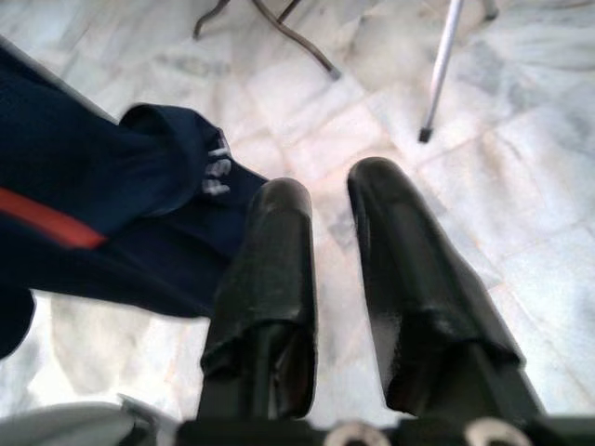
Q1. Which one is less deep in the scene, the point at <588, 378> or the point at <493, 60>?
A1. The point at <588, 378>

Q2. Estimate the camera's range to the point at <298, 176>.
A2. Around 94.8cm

Q3. From the camera's point of view, is the point at <134, 383> or the point at <539, 277> farther away?
A3. The point at <134, 383>

Q4. Is it the point at <501, 183> or the point at <363, 87> that's farther from the camera?
A4. The point at <363, 87>

Q5. How far apart, point to point, are the point at <298, 176> and the point at <363, 87>?
A5. Around 31.7cm

Q6. Give the 3D distance separating the point at <539, 277> and the point at <588, 378>.
A6. Around 17.6cm

